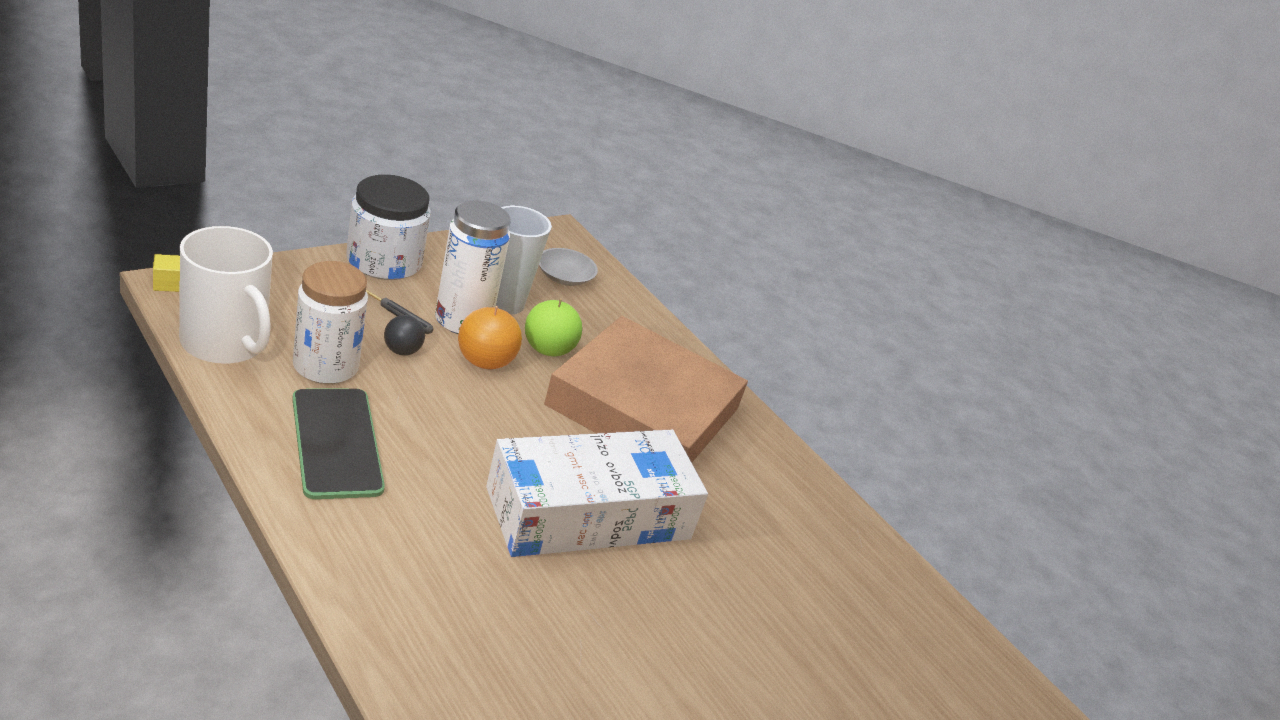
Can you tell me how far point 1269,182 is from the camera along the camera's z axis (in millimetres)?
3533

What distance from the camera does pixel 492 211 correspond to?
1199 mm

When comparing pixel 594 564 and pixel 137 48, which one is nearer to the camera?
pixel 594 564

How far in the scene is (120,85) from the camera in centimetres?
250.8

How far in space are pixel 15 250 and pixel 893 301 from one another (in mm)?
2087

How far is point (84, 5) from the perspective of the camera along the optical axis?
9.228 feet

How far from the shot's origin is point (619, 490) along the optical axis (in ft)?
3.334

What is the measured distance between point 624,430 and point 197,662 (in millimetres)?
874

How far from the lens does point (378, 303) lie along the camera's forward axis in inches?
49.58

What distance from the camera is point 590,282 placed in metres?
1.404

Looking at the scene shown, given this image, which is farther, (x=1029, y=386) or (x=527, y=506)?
(x=1029, y=386)

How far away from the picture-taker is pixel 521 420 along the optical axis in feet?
3.799

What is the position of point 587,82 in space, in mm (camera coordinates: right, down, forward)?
(-173, -916, 3709)

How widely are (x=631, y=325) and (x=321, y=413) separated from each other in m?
0.364

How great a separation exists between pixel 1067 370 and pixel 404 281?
2165 millimetres

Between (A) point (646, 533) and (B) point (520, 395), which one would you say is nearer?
(A) point (646, 533)

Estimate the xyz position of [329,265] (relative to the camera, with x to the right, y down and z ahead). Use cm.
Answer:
(-30.3, -9.2, 109.8)
